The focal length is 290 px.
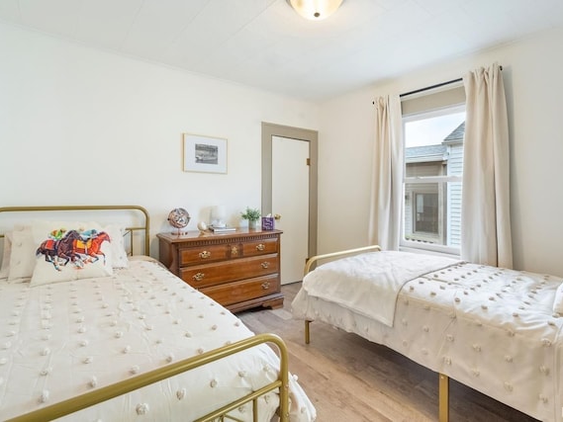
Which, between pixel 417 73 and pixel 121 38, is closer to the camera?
pixel 121 38

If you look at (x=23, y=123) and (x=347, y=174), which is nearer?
(x=23, y=123)

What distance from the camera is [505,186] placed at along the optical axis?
94.5 inches

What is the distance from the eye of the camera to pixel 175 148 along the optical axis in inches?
119

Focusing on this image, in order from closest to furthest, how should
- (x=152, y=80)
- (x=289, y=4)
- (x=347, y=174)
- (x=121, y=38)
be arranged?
(x=289, y=4) < (x=121, y=38) < (x=152, y=80) < (x=347, y=174)

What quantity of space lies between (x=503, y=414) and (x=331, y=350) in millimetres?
1104

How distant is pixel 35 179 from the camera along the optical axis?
7.68 ft

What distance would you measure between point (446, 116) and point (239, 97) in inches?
90.2

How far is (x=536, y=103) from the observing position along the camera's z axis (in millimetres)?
2334

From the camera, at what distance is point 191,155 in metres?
3.11

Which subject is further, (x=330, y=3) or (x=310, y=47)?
(x=310, y=47)

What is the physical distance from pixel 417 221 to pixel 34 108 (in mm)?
3773

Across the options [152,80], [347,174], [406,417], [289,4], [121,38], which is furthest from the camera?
[347,174]

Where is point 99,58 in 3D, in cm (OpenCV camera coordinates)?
(-162, -136, 257)

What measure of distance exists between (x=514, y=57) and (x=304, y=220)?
2.76 meters

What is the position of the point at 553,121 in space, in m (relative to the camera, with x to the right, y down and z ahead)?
(2.15, -0.71, 2.26)

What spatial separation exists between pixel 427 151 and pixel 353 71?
3.87 feet

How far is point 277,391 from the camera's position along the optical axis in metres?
1.06

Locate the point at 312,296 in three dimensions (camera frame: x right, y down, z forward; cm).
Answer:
(25, 71, 237)

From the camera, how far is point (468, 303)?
158 centimetres

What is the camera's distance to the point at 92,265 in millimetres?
1964

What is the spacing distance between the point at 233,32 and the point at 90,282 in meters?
2.11

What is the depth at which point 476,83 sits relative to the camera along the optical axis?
101 inches
